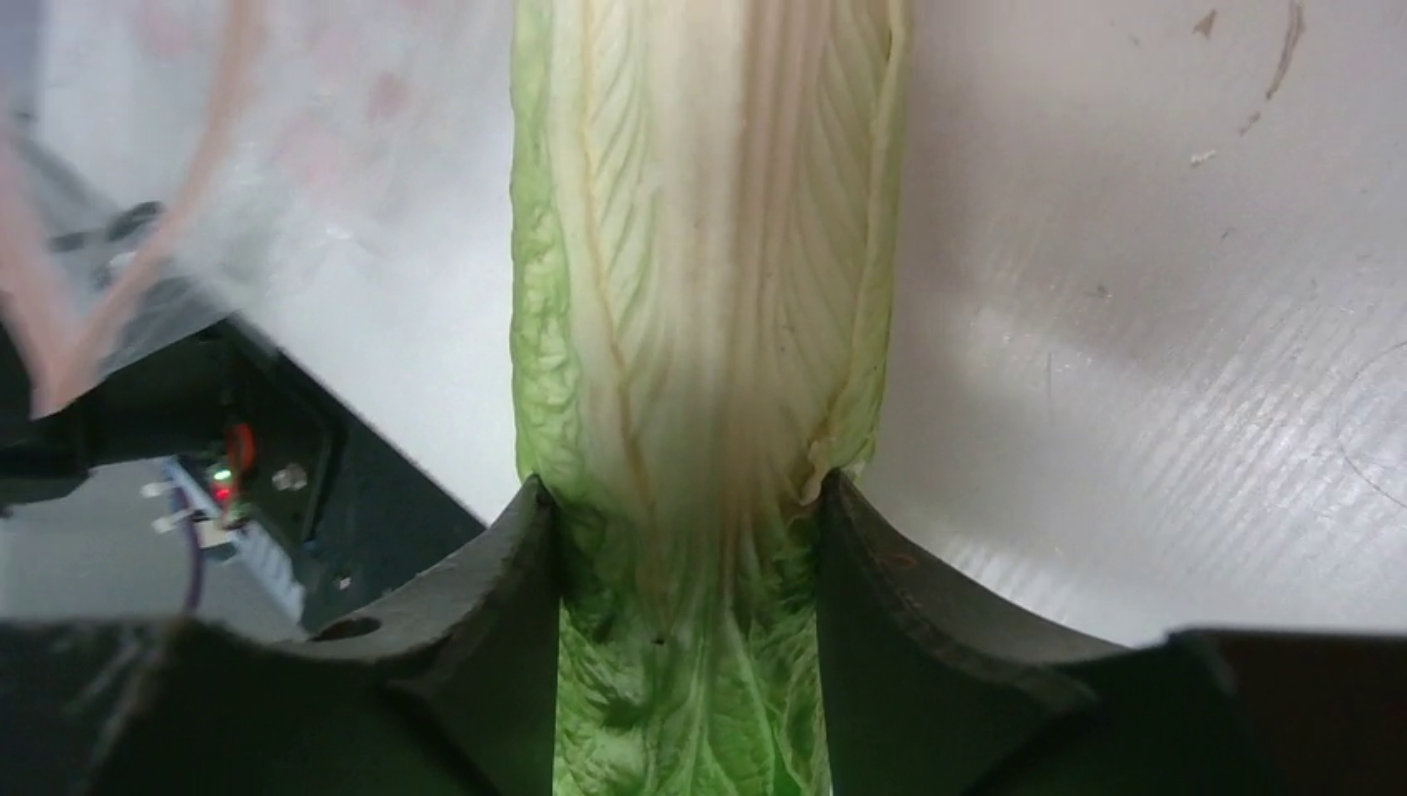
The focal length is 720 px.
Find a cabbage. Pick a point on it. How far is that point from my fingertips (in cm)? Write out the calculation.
Where the fingertips would meet: pixel (687, 481), depth ≈ 14.9 cm
Cabbage: pixel (704, 249), depth ≈ 11.0 cm
Ahead = object depth − fingertip depth = 11.0 − 14.9 = -3.9 cm
Right of the fingertips ≈ 0.3 cm
Down from the fingertips ≈ -4.0 cm
Straight-line distance = √(ahead² + right² + down²) = √((-3.9)² + 0.3² + (-4.0)²) = 5.6 cm
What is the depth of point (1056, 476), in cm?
18.1
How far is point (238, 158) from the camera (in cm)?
35.7
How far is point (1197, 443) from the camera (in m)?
0.17
